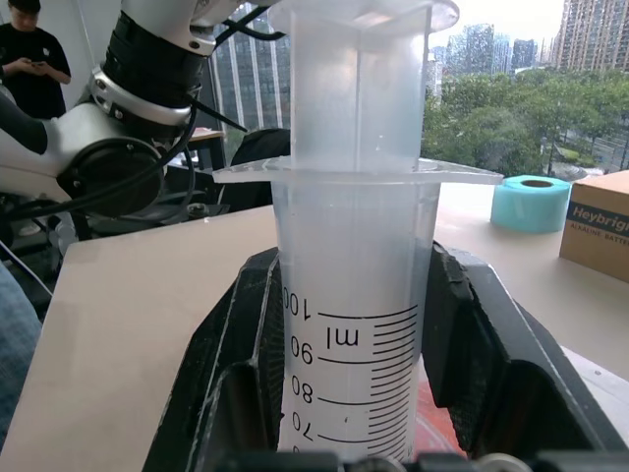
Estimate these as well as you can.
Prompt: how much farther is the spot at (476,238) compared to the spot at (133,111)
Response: approx. 267 millimeters

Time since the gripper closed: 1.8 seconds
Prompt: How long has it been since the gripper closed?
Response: 1.8 seconds

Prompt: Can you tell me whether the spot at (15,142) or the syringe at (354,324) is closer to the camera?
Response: the syringe at (354,324)

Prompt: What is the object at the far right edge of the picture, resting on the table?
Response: It is a brown cardboard box with a dark printed label.

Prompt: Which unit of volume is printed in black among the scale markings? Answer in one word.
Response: ml

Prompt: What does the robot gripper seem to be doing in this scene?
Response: Gripping a large plastic syringe

